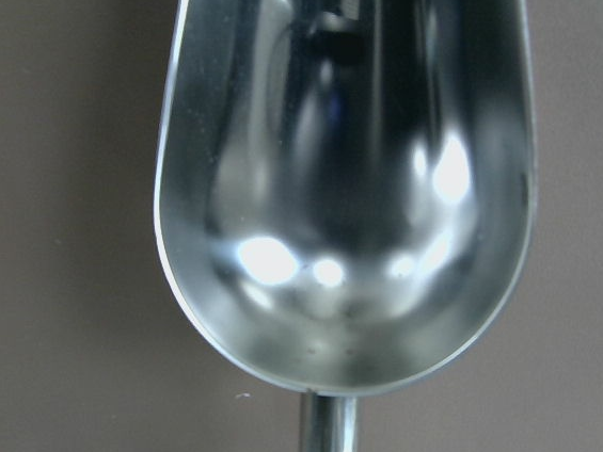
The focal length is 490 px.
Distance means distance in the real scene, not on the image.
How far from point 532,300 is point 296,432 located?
10.5cm

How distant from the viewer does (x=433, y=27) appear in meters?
0.139

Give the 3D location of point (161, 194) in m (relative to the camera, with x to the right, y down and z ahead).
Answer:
(-0.040, -0.009, 0.142)

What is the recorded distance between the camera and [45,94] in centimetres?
16.5

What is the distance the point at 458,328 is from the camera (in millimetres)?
143

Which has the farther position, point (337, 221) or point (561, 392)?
point (561, 392)

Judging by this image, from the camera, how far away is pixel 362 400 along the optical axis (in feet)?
0.626

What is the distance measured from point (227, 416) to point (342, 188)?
11.4 centimetres

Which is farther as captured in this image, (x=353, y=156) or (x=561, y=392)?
(x=561, y=392)

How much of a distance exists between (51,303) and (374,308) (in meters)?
0.127

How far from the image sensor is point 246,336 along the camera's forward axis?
14.0cm

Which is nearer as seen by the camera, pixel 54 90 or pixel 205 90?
pixel 205 90

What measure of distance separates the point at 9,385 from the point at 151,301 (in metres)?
0.079

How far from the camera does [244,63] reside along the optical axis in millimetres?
141

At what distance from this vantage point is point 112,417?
20.7 centimetres

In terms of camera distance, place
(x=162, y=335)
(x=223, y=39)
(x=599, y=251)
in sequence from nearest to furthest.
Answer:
(x=223, y=39) < (x=599, y=251) < (x=162, y=335)

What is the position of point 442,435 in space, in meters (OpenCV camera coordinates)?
(0.056, 0.083, 0.193)

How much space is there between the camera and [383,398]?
19.0cm

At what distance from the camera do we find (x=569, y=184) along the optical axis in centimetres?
15.6

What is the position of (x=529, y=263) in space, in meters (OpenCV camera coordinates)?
(0.078, 0.013, 0.166)

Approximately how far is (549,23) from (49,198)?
0.565ft

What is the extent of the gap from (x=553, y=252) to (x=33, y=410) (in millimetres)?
216

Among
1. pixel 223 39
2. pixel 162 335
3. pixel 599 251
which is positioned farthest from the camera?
pixel 162 335
